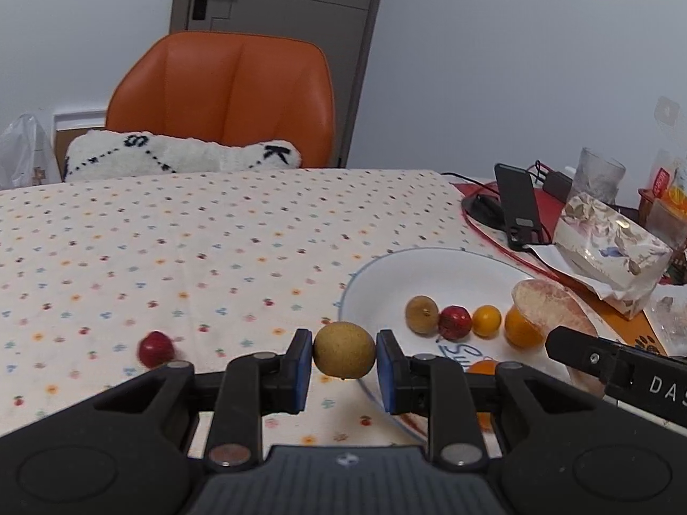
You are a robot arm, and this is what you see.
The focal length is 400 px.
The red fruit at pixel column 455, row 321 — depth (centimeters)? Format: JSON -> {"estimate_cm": 27.2}
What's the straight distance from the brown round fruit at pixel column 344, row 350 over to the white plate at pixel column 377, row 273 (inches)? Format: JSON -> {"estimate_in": 5.8}
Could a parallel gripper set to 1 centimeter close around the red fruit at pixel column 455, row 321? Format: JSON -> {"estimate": false}
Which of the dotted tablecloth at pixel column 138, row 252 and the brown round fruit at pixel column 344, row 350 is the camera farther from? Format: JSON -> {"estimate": "dotted tablecloth"}
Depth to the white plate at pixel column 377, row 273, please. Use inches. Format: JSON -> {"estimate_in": 11.4}
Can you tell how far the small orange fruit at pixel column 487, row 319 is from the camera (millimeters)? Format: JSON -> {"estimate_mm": 283}
